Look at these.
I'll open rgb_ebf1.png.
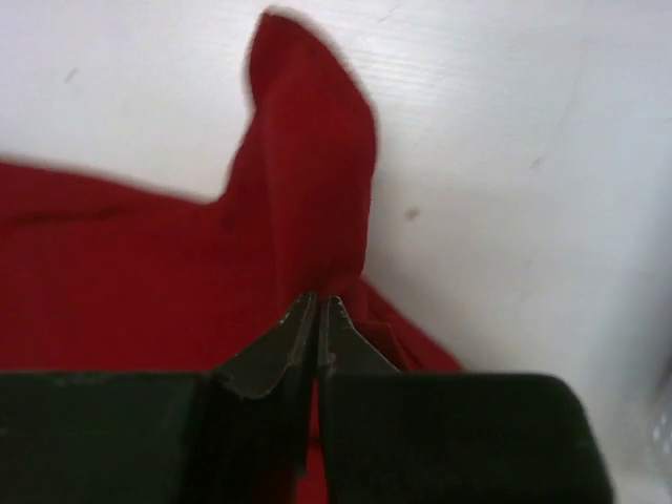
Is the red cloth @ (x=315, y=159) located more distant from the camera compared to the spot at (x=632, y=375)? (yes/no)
No
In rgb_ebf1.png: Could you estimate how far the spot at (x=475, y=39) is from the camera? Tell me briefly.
About 21.3 centimeters from the camera.
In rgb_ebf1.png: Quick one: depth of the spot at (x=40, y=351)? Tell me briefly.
Roughly 27.1 centimeters from the viewpoint.
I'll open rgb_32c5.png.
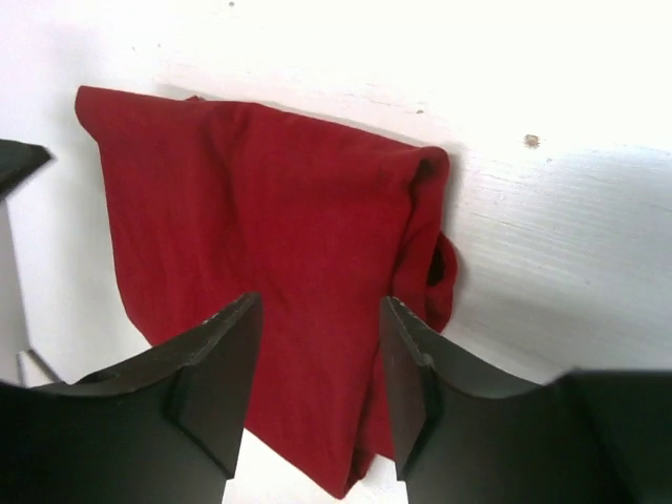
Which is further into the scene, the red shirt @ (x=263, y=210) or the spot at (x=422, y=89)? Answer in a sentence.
The red shirt @ (x=263, y=210) sits farther back.
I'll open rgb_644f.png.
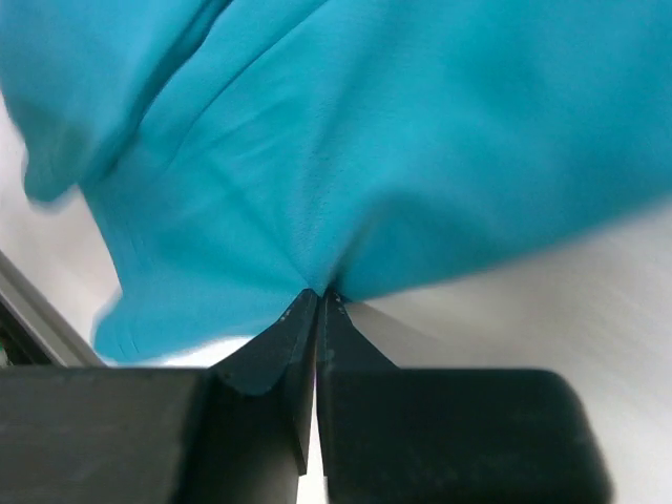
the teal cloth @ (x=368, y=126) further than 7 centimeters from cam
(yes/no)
Yes
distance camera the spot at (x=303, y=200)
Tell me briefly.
Approximately 14.5 centimeters.
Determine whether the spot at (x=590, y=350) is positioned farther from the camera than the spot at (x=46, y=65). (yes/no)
No
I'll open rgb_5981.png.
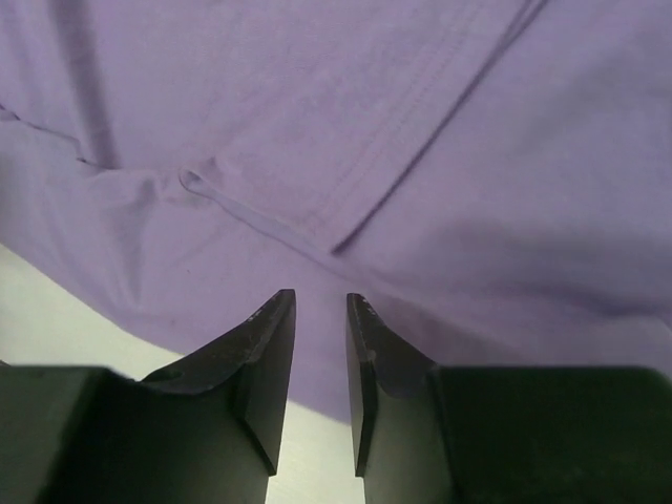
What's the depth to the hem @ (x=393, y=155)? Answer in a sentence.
It's about 16.9 centimeters away.
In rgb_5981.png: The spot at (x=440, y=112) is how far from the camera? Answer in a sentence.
It's about 15.7 centimeters away.
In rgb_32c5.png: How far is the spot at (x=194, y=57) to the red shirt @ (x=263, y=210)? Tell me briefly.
Around 12.9 centimeters, point to point.
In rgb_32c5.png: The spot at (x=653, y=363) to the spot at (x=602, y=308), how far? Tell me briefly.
Estimated: 2.9 centimeters.
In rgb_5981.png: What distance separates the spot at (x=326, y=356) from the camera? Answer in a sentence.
It's about 20.7 centimeters away.
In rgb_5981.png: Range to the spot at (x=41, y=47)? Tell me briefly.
Around 26.9 centimeters.
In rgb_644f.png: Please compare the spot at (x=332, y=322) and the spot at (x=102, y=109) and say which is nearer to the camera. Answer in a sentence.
That would be the spot at (x=332, y=322).
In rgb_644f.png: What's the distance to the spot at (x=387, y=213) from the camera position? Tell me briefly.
12.8 centimeters, roughly.
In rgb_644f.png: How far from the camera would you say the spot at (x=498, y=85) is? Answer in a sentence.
Its depth is about 10.9 centimeters.
